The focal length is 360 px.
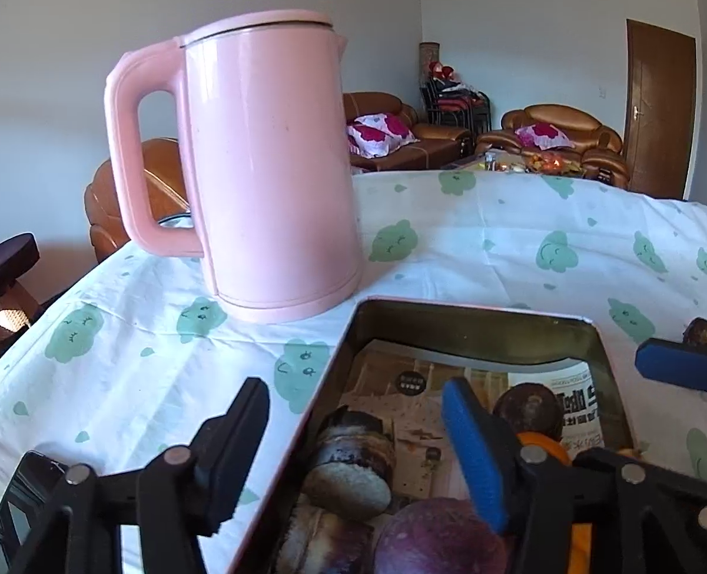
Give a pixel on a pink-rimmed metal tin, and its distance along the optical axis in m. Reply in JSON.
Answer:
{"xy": [474, 323], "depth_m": 0.200}

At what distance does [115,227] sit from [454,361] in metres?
1.66

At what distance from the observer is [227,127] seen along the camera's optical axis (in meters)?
0.21

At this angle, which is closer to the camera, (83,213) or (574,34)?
(83,213)

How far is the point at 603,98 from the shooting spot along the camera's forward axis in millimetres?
2838

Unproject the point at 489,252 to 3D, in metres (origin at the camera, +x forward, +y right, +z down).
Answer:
(0.349, 0.139, -0.036)

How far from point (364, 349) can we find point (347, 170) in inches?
5.45

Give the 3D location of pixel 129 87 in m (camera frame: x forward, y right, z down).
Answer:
(0.177, -0.148, -0.133)

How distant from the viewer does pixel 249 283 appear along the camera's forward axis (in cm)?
26.4

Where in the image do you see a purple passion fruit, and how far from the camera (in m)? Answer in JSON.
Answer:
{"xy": [433, 559], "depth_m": 0.083}

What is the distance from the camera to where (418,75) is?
3.89 metres

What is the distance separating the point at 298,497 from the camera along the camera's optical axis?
0.12 meters

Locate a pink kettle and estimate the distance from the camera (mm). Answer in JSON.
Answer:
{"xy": [264, 162], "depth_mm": 223}

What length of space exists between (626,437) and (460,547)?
0.11 metres

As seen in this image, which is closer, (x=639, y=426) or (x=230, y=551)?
(x=230, y=551)

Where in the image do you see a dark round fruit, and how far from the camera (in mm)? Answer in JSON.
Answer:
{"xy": [530, 410], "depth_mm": 155}

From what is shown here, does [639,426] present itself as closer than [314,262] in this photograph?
Yes

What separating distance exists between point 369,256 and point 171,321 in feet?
0.65

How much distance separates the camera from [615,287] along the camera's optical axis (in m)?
0.28

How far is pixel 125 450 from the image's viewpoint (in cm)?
16.8

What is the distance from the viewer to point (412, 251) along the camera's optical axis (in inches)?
13.97
